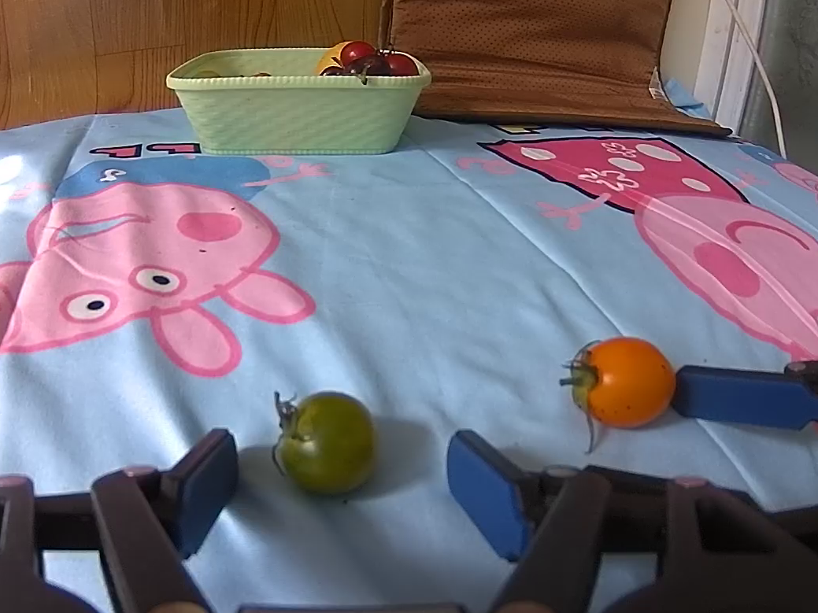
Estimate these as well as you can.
Between the brown cushion at (534, 9) and the light green basket at (290, 112), the one lying at greater depth is the brown cushion.
From the look of it, the green tomato at (325, 446) is fifteen centimetres from the camera.
